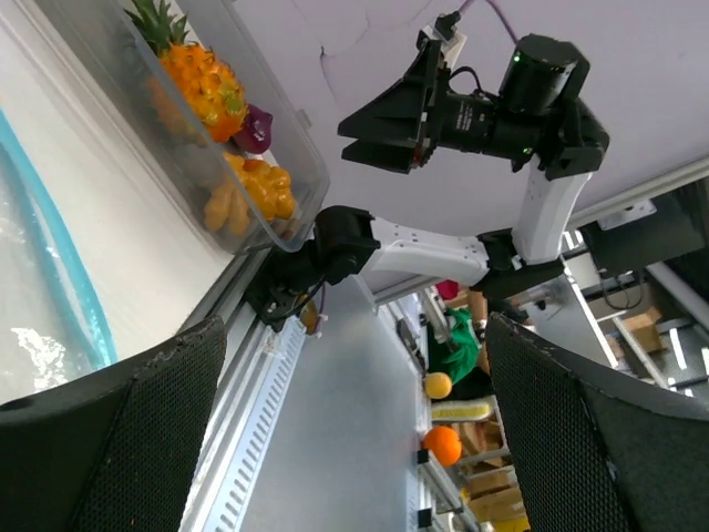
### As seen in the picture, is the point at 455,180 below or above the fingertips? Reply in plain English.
In the picture, the point at 455,180 is above the fingertips.

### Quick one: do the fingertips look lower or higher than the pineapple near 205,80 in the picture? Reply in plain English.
In the picture, the fingertips appear lower than the pineapple near 205,80.

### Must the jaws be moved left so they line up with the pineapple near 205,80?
yes

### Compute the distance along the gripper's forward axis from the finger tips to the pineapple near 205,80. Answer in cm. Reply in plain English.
Around 36.6 cm to go.

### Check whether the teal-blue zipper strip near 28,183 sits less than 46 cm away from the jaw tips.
yes

